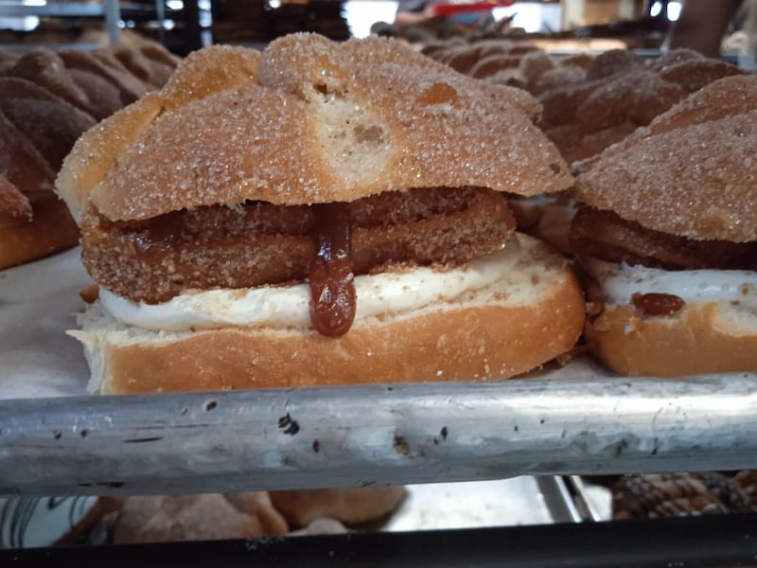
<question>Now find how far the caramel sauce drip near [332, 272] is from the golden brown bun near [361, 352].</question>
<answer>2.0 cm</answer>
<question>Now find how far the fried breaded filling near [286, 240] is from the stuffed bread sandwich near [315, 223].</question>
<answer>0.8 cm</answer>
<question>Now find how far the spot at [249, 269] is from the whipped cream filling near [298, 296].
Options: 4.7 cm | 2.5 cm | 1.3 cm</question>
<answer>1.3 cm</answer>
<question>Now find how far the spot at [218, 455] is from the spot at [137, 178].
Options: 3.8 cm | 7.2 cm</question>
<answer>7.2 cm</answer>
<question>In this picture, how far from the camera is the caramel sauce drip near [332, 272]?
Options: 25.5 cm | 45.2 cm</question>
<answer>25.5 cm</answer>
